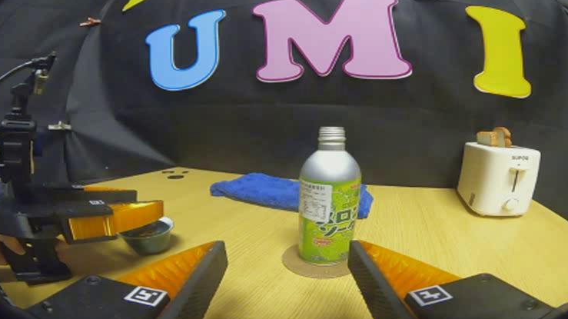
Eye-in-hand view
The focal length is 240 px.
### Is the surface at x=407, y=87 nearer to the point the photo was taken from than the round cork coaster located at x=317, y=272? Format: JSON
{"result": false}

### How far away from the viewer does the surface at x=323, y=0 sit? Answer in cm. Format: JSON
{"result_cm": 41.5}

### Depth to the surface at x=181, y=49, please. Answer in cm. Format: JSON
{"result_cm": 57.2}

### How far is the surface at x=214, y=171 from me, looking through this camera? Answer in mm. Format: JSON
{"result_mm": 711}

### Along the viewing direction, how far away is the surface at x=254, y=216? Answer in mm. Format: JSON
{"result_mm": 387}

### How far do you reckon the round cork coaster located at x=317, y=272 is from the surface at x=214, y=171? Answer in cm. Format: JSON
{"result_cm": 55.8}

